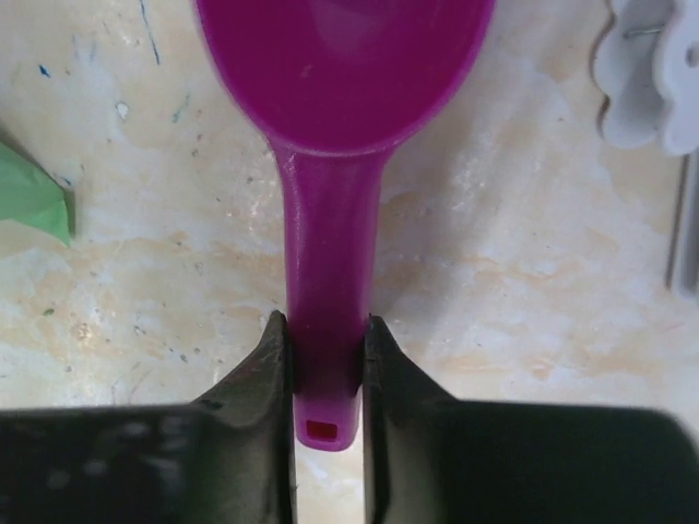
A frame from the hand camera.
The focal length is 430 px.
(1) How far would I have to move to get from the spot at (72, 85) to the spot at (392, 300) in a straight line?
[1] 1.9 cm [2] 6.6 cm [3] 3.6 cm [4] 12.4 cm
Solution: [4] 12.4 cm
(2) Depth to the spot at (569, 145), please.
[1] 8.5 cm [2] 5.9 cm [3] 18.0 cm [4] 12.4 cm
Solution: [4] 12.4 cm
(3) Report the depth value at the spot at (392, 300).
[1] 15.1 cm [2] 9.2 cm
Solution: [1] 15.1 cm
